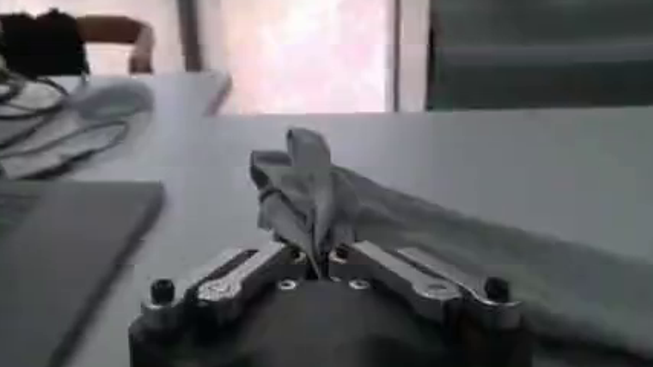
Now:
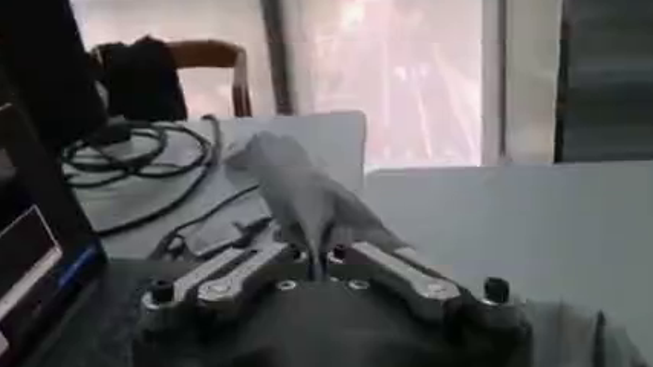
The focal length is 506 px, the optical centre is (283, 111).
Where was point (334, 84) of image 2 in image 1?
[244, 67]
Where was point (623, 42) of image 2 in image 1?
[497, 29]
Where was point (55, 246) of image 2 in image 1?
out of view
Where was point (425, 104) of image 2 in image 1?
[332, 89]
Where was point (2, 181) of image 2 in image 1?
out of view
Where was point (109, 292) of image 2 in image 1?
out of view
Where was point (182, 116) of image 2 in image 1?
hidden
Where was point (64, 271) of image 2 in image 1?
out of view
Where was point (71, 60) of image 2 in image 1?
out of view
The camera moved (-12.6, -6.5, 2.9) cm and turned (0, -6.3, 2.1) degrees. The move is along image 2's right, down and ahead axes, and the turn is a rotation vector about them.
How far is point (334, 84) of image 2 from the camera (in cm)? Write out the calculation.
Match in image 1: (244, 67)
Lens distortion: small
Corrected for the turn = (244, 67) rotated by (0, 6.3, -2.1) degrees = (298, 68)
Parallax in x = 298 − 334 = -36 px
Pixels from centre = 298 − 283 = 15 px
Depth = (focal length × move right − pixels from centre × move ahead) / parallax = (506 × (-12.6) − 15 × 2.9) / (-36) = (-6375.6 − 43.5) / (-36) = -6419.1 / (-36) = 178.3 cm
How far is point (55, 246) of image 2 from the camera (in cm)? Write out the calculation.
Match in image 1: out of view, so can't triangulate
Depth by eye ≈ 42.7 cm
